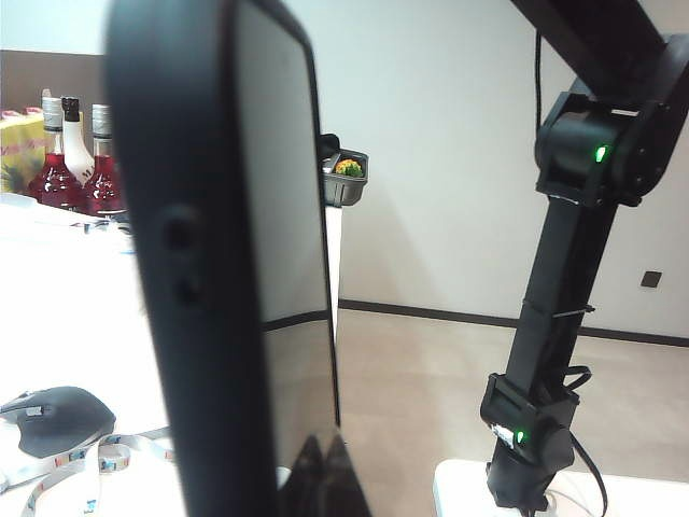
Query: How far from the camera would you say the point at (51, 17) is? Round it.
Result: Its depth is about 2.0 m.
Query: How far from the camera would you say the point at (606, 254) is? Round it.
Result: Its depth is about 2.3 m.
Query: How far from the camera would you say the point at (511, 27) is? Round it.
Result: Its depth is about 2.0 m.
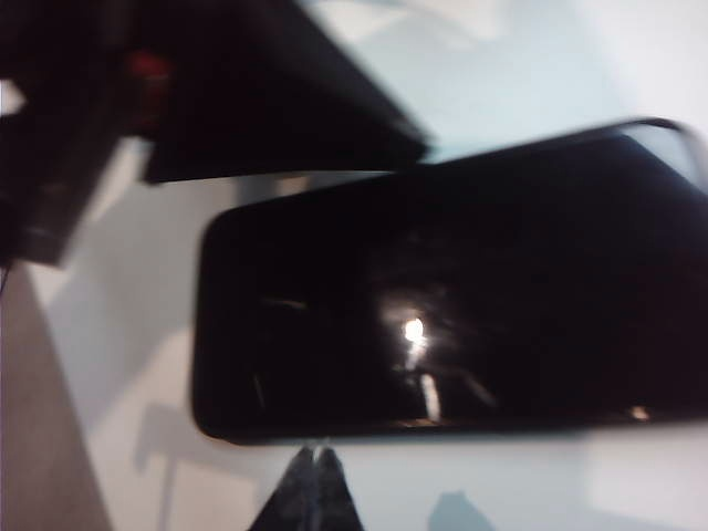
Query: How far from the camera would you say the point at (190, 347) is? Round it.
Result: Its depth is about 0.2 m.
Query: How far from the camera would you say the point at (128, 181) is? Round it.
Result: Its depth is about 0.2 m.
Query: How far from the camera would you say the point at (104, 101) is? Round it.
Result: Its depth is about 0.1 m.
